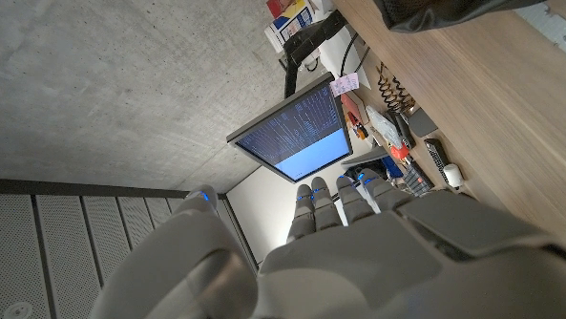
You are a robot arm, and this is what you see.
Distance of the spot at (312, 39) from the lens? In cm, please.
About 63.3 centimeters

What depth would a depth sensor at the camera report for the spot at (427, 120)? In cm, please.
About 50.7 centimeters

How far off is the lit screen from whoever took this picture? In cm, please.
About 81.9 centimeters

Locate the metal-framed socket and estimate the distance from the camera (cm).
Metal-framed socket not visible

